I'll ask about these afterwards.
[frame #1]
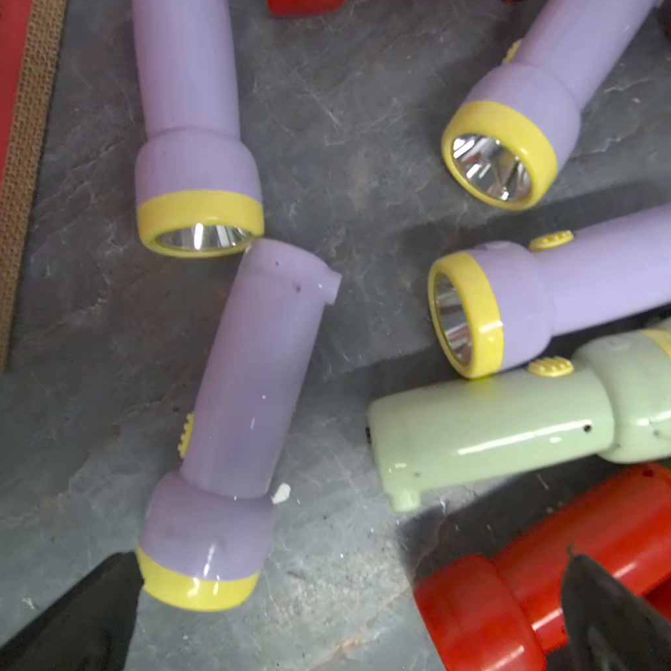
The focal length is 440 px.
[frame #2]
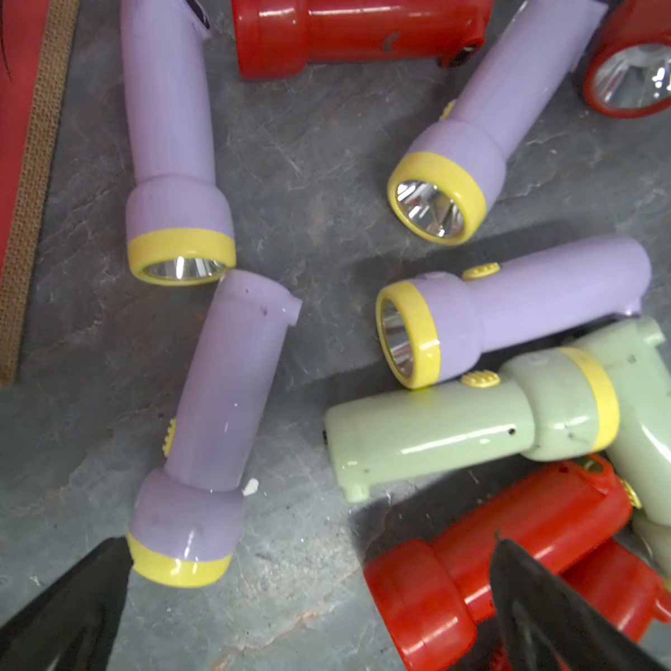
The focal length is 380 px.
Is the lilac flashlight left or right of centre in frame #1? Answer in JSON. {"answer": "left"}
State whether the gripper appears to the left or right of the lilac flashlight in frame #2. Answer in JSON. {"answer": "right"}
